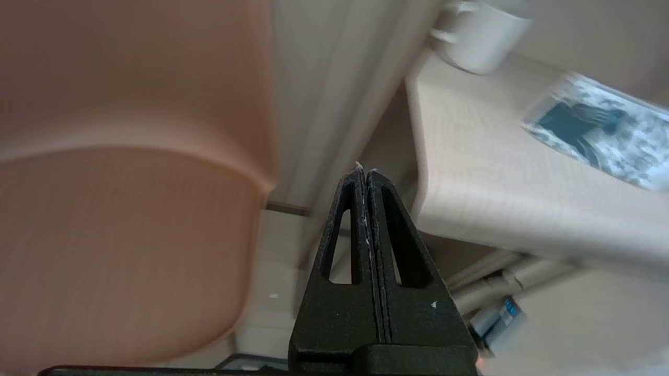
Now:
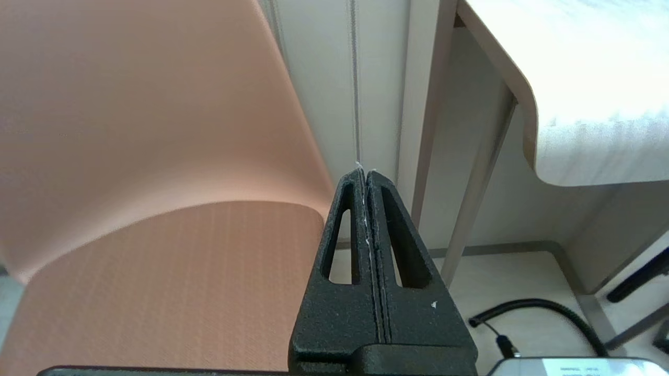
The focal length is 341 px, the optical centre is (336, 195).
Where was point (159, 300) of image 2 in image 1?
[118, 242]
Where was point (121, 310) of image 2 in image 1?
[81, 245]
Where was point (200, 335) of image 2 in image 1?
[153, 277]
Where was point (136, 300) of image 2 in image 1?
[96, 238]
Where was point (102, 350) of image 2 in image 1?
[61, 275]
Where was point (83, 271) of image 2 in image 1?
[44, 202]
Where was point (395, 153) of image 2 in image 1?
[334, 157]
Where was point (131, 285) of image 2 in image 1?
[92, 224]
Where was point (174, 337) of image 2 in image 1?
[130, 275]
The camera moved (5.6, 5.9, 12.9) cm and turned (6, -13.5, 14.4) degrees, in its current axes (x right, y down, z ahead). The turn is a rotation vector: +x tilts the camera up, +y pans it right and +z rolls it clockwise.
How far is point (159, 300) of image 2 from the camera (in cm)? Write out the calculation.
In image 1: (118, 242)
Lens distortion: small
Corrected for the turn = (118, 242) rotated by (-6, 13.5, -14.4) degrees = (234, 311)
Disparity in x = 234 − 159 = 75 px
Pixels from centre = 234 − 336 = -102 px
Depth = (focal length × move right − pixels from centre × move ahead) ÷ disparity = (341 × 5.6 − (-102) × 12.9) ÷ 75 = (1909.6 − (-1315.8)) ÷ 75 = 3225.4 ÷ 75 = 43.0 cm
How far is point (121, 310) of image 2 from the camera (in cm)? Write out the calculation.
In image 1: (81, 245)
Lens distortion: small
Corrected for the turn = (81, 245) rotated by (-6, 13.5, -14.4) degrees = (205, 320)
Disparity in x = 205 − 121 = 84 px
Pixels from centre = 205 − 336 = -131 px
Depth = (focal length × move right − pixels from centre × move ahead) ÷ disparity = (341 × 5.6 − (-131) × 12.9) ÷ 84 = (1909.6 − (-1689.9)) ÷ 84 = 3599.5 ÷ 84 = 42.9 cm
